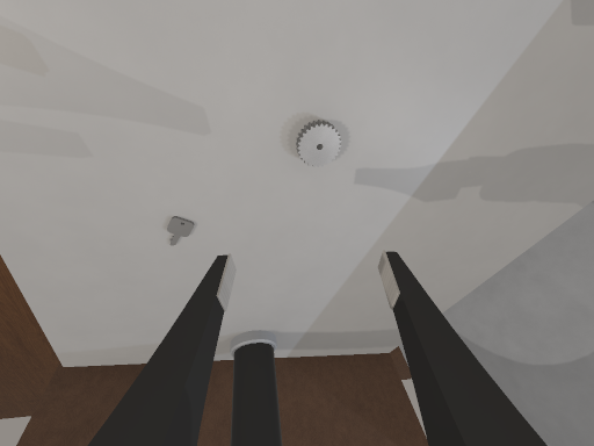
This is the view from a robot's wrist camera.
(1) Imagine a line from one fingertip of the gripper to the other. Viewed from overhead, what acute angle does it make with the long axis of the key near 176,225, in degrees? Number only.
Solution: 52
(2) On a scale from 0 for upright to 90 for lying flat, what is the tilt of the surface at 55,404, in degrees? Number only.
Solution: 0
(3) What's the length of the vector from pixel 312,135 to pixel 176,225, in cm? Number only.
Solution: 17.0
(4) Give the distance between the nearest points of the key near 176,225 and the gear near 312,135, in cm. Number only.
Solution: 13.5
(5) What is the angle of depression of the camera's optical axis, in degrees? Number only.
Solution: 48
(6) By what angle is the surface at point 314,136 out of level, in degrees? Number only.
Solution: 0
